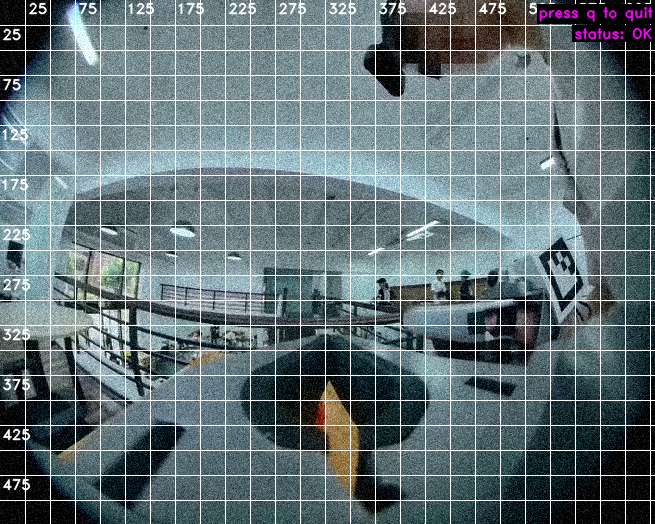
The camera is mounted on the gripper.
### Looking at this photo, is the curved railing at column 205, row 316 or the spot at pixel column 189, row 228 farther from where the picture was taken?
spot at pixel column 189, row 228

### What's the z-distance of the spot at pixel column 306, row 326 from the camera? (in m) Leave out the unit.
1.07

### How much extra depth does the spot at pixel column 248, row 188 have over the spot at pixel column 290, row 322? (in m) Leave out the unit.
2.44

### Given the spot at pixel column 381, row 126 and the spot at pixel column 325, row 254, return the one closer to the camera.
spot at pixel column 381, row 126

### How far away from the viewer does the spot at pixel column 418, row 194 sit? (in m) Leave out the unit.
1.51

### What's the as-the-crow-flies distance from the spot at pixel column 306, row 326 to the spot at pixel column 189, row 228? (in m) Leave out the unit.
3.10

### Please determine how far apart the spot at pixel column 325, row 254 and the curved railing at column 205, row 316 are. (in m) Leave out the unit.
5.80

